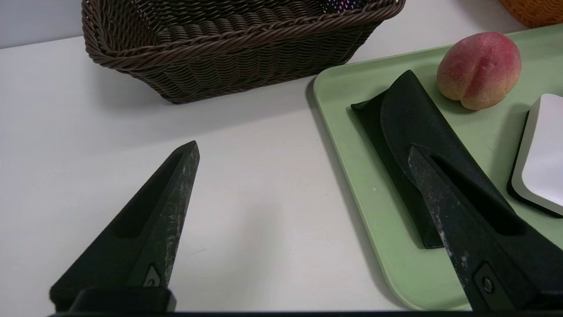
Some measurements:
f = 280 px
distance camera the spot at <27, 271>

About 24.5 cm from the camera.

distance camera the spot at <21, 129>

About 32.3 cm from the camera.

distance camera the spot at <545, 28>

About 36.9 cm from the camera.

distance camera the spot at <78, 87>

About 35.3 cm from the camera.

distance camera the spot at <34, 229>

About 26.4 cm from the camera.

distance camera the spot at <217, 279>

About 23.8 cm from the camera.

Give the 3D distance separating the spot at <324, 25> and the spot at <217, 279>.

Looks like 23.7 cm.

